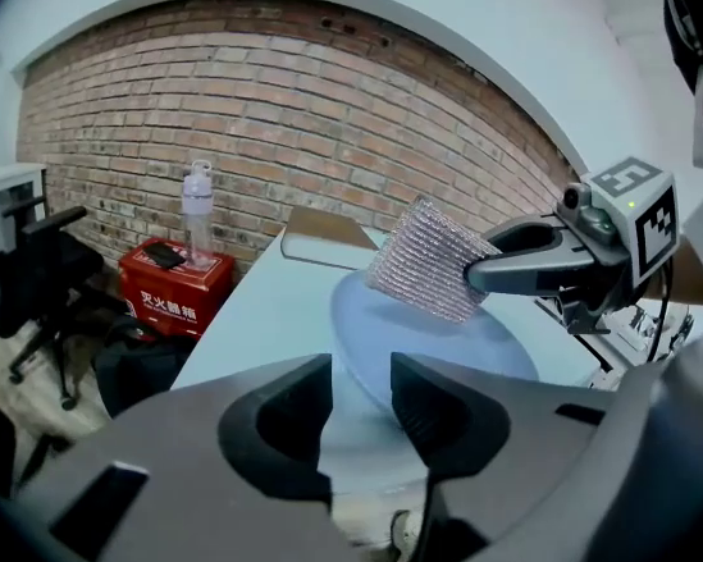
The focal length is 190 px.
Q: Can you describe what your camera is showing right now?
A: A gripper on the right holds a shiny, ridged cloth-like pad over a blue plate on a pale table, with a brick wall, a red box and an office chair in the background.
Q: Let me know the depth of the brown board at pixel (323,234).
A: 32.1 centimetres
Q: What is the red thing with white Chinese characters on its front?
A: It's a box for fire extinguishers.
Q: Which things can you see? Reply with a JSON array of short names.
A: ["blue plate", "shiny ridged pad", "gripper with black-and-white markers", "pale table", "brown board-like object", "clear bottle with a pale lid", "red box", "black office chair", "brick wall"]
